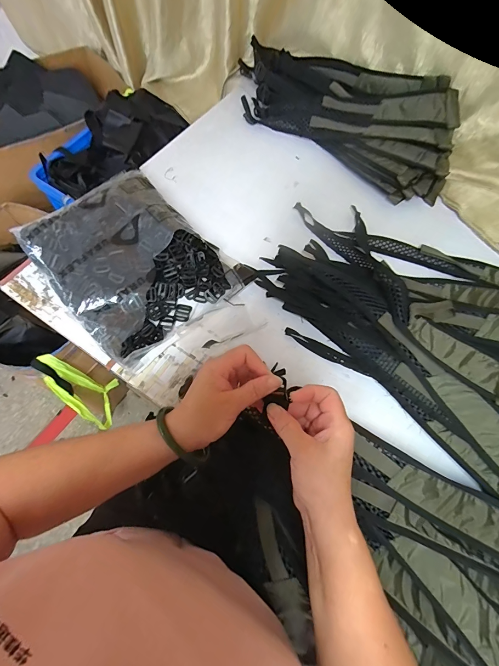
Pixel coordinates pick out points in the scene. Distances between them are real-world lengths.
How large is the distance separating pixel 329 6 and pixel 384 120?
0.263m

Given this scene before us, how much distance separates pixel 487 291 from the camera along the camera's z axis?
56.1 centimetres

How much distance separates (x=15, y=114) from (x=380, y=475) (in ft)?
5.041

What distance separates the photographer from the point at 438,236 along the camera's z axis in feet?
2.157

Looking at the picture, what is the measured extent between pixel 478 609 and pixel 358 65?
102.4cm

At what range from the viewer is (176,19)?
85.9cm

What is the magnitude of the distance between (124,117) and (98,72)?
16.91 inches

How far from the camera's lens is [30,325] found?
922 millimetres

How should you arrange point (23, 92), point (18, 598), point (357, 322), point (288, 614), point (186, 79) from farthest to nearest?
point (23, 92) → point (186, 79) → point (357, 322) → point (288, 614) → point (18, 598)

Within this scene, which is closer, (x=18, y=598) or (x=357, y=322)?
(x=18, y=598)

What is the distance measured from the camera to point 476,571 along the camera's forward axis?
0.403 metres

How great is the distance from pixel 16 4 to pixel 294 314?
5.257ft

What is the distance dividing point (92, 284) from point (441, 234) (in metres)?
0.675

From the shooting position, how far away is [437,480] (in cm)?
43.6

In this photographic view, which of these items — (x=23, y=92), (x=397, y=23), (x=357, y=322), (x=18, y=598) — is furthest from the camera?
(x=23, y=92)

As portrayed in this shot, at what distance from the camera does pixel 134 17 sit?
3.191 feet

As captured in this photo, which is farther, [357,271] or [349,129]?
[349,129]

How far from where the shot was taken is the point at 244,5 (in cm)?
76.5

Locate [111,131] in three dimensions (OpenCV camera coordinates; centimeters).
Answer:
(-40.0, -58.5, 93.4)

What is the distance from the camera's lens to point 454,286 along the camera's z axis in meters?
0.569

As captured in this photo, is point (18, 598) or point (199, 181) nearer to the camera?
point (18, 598)

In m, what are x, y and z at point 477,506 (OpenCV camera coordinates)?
(0.298, 0.226, 0.420)

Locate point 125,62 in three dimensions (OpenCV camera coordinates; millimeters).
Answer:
(-395, -863, 1027)
